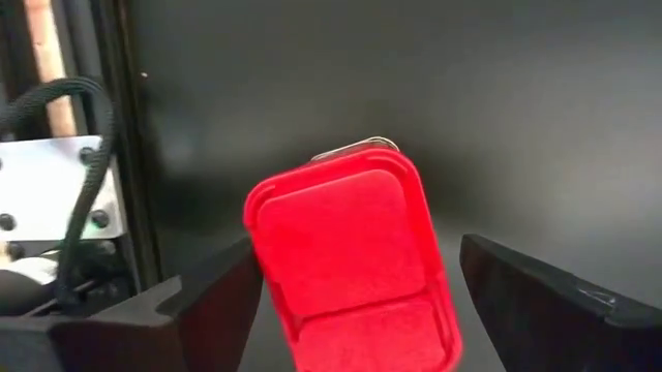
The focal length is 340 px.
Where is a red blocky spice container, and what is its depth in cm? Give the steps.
Location: (338, 222)
Edge pixels: (273, 300), (436, 245)
Size in pixels = sqrt((436 - 273)^2 + (300 - 245)^2) = 172 px
Actual size: about 4.7 cm
Distance from the camera = focal length * actual size / size in pixels = 340 * 4.7 / 172 = 9.3 cm
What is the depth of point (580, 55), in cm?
14.3
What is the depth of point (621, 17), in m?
0.14
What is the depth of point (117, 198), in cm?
16.2
